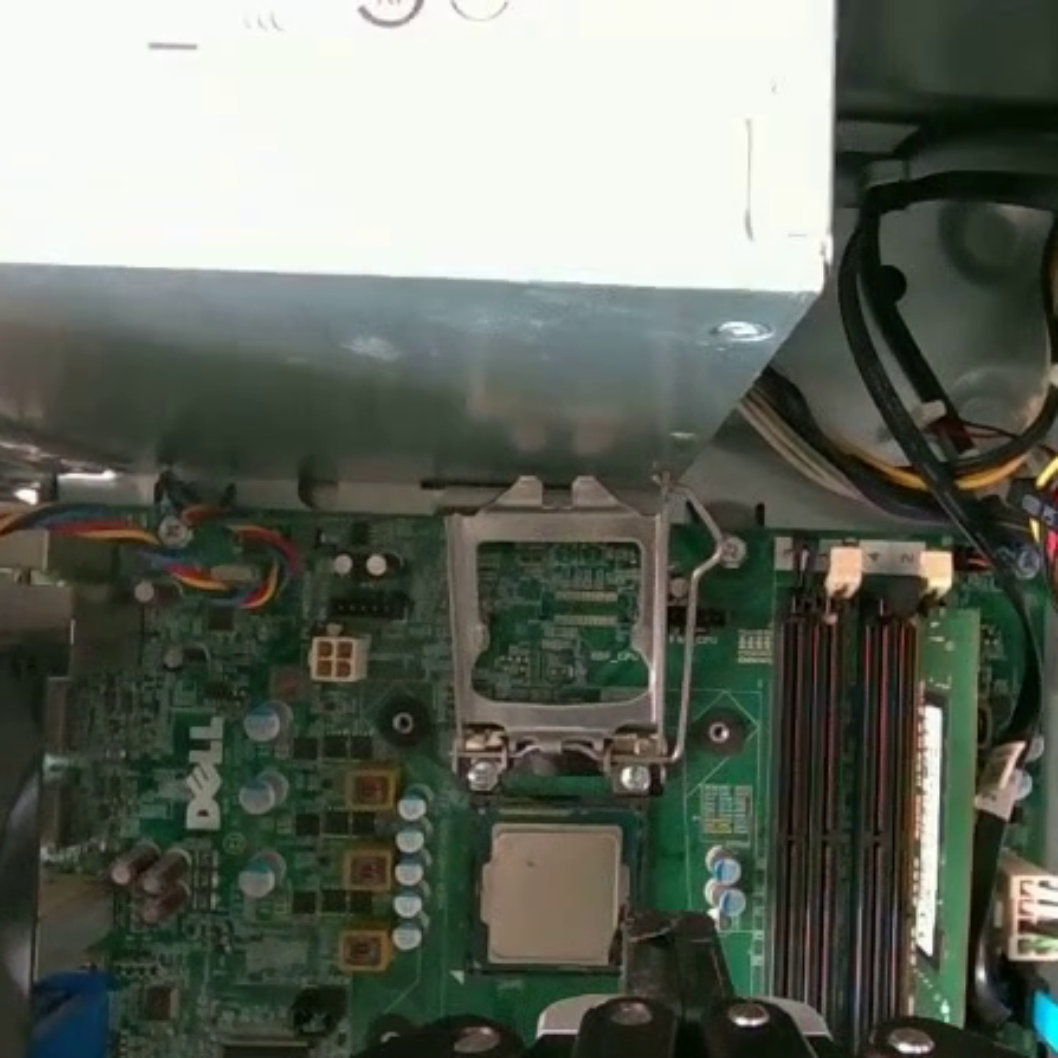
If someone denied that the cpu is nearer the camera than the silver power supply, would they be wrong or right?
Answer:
right
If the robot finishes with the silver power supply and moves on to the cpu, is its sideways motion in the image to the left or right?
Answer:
right
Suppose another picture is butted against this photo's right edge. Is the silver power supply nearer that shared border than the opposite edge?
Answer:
no
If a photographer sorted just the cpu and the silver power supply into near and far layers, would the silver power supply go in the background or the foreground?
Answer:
the foreground
